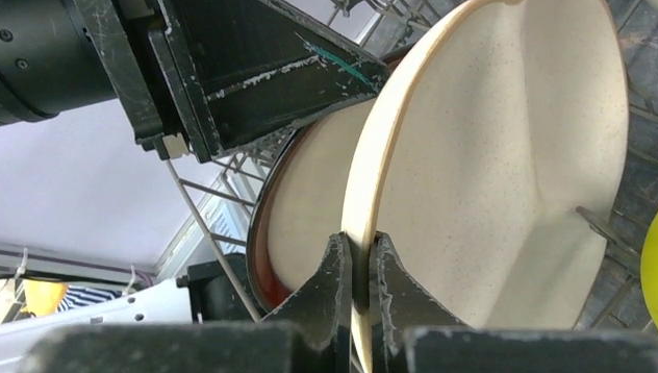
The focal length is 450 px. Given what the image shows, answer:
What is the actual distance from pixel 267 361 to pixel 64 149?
624 mm

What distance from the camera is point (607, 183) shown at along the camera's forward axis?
0.243m

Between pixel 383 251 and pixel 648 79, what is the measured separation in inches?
12.33

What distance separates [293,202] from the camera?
0.789ft

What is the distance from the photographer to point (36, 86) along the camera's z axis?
160 millimetres

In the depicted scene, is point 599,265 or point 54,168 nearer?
point 599,265

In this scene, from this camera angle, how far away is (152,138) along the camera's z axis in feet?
0.527

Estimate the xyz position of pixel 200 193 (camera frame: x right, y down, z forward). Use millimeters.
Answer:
(-191, 10, 696)

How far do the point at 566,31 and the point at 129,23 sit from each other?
0.184 meters

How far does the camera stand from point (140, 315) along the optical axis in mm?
354

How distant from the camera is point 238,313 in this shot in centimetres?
35.6

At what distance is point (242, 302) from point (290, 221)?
0.471 feet

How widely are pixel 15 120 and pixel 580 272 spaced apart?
0.911ft

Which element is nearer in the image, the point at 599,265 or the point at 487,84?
the point at 487,84

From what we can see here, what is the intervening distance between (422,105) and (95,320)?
1.003 feet

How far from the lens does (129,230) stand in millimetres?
686

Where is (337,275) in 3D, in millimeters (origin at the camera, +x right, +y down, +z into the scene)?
(2, 20, 103)

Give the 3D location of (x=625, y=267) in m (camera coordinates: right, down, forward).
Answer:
(0.202, 0.055, 0.287)

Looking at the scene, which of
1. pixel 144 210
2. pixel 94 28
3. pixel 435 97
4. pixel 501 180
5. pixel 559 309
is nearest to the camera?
pixel 94 28

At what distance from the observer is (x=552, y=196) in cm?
23.5

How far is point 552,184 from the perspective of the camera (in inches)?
9.20

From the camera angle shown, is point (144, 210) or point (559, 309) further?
point (144, 210)

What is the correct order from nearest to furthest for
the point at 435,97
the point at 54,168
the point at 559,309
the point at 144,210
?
the point at 435,97 < the point at 559,309 < the point at 54,168 < the point at 144,210
